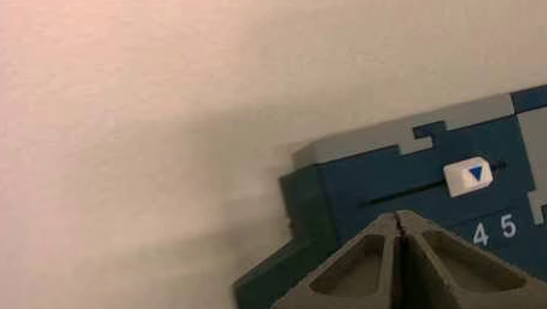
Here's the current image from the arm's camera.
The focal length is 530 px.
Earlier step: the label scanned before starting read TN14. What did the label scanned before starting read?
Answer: TN14
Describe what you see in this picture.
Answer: A gripper is near a blue and grey device that has a white sliding piece with a blue triangle and the numbers 4 and 5, on a pale surface.
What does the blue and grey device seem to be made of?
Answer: Hard plastic
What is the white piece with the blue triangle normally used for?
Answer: It is moved along its slot to set a position.
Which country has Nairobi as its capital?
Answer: Kenya
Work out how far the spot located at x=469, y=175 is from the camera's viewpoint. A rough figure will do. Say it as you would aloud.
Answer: Nine inches
